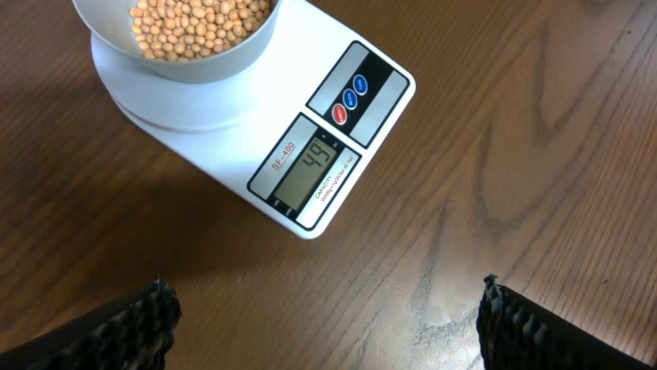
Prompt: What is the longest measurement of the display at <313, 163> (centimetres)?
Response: It's about 5.1 centimetres long.

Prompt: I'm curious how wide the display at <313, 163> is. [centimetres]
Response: I'd put it at 1.9 centimetres.

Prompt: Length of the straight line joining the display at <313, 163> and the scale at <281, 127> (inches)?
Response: It comes to 1.3 inches.

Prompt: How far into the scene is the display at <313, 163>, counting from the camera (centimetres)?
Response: 23.7 centimetres from the camera.

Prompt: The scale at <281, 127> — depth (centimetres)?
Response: Estimated at 23.6 centimetres.

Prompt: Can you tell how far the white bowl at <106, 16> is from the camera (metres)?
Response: The white bowl at <106, 16> sits about 0.188 metres away.

